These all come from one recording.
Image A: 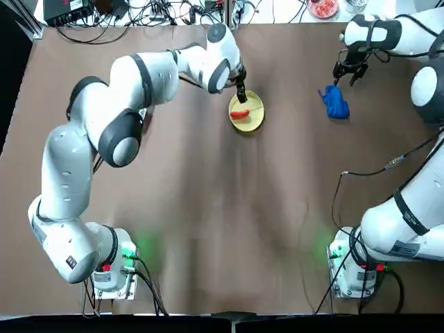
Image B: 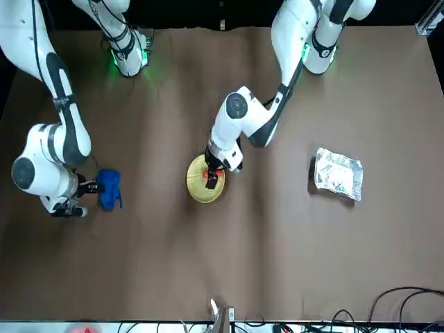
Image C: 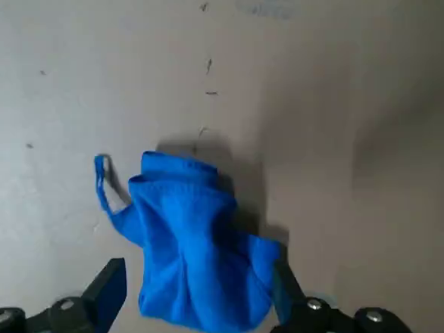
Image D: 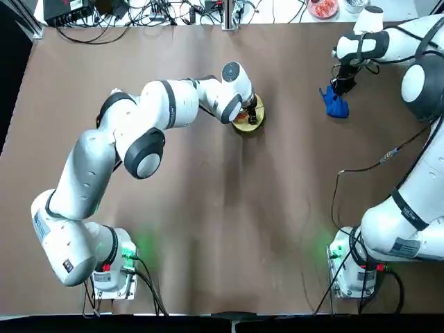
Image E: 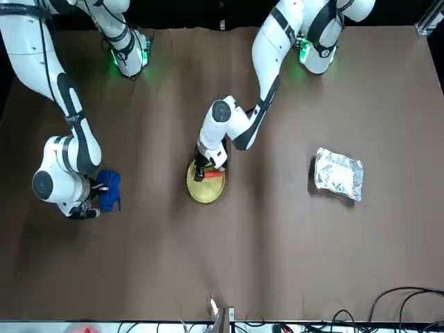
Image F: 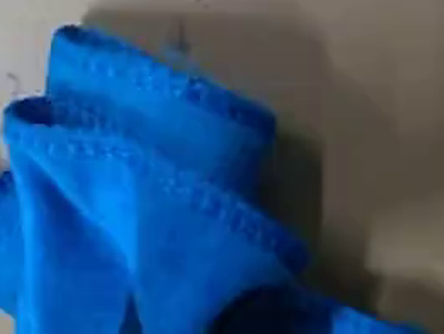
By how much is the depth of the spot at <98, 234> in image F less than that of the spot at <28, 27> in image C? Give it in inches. 2.0 in
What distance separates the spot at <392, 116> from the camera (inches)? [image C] 8.4 in
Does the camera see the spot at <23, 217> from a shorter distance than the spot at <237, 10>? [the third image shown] no
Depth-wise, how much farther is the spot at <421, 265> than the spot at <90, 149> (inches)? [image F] 1.6 in
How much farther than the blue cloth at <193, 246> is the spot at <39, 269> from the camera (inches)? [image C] 1.9 in
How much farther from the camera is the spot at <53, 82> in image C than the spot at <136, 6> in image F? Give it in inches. 2.3 in
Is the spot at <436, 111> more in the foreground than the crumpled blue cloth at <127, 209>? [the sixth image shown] no
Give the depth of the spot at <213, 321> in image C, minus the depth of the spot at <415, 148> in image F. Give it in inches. 2.4 in
